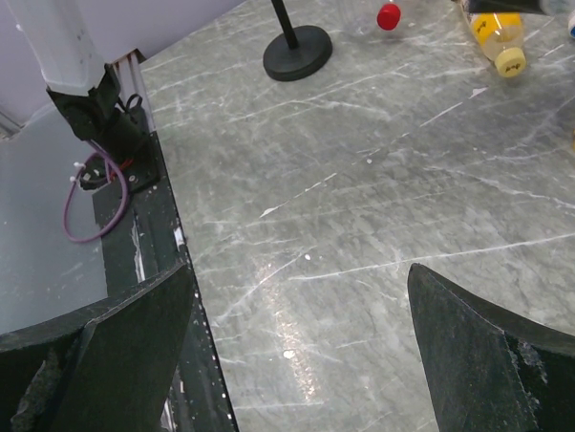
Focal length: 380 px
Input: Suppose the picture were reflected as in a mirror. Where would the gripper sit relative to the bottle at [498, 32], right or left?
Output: Right
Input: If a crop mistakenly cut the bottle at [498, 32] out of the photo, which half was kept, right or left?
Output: Left
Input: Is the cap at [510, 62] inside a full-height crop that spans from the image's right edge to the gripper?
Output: Yes
